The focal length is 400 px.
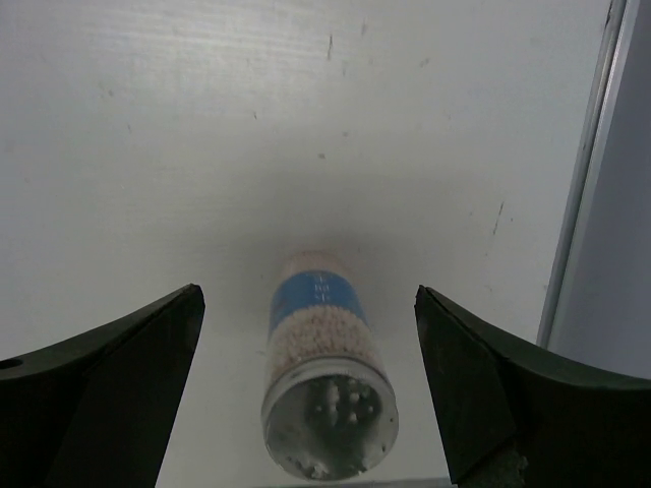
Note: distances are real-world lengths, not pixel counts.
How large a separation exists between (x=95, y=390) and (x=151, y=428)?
0.032 meters

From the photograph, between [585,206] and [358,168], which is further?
[585,206]

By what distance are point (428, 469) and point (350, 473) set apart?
249mm

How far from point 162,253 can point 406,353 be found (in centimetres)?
20.8

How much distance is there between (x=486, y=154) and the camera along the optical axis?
11.32 inches

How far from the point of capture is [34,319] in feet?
0.957

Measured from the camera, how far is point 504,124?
0.282 metres

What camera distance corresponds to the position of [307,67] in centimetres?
25.7

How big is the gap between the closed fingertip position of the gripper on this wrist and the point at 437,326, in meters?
0.050

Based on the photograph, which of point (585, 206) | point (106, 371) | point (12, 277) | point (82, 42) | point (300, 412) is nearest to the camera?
point (106, 371)

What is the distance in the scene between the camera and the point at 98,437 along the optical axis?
83 millimetres

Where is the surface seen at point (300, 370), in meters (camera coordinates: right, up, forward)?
(-0.010, -0.050, 0.165)

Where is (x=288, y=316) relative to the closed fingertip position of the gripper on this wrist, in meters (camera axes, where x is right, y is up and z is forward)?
(-0.014, -0.019, 0.064)

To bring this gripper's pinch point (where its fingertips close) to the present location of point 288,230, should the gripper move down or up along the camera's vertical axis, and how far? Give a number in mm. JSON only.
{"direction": "up", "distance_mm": 31}

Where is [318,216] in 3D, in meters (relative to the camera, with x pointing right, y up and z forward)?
(-0.005, 0.025, 0.289)

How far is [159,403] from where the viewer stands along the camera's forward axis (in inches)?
4.40

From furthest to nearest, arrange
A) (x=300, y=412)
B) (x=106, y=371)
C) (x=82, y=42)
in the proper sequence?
(x=82, y=42)
(x=300, y=412)
(x=106, y=371)

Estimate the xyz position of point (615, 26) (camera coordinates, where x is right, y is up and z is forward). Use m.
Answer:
(0.205, 0.157, 0.278)

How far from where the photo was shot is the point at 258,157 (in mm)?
272

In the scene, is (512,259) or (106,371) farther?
(512,259)

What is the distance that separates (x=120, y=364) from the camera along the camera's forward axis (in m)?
0.091

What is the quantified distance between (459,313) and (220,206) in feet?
0.678

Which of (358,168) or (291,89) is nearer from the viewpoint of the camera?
(291,89)

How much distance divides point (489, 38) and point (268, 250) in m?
0.210

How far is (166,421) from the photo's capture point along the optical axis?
0.117m

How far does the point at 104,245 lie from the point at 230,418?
0.570ft

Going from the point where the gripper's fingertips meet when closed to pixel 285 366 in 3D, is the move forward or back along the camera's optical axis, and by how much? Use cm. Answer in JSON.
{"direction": "forward", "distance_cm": 2.4}
